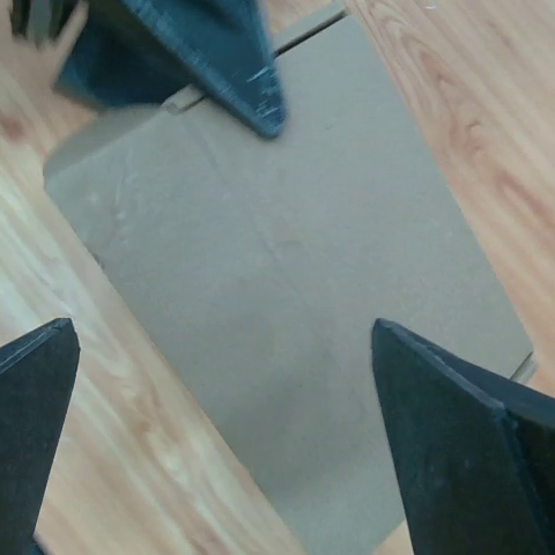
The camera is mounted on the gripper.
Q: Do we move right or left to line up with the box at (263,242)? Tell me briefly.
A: The box at (263,242) lies to the gripper's right.
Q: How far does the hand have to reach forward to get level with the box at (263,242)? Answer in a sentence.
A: The fingertips would draw even with the box at (263,242) after a forward move of 1.5 inches.
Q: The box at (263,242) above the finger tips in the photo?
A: Yes.
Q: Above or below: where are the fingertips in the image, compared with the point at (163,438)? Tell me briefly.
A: The fingertips appear above the point at (163,438) in the image.
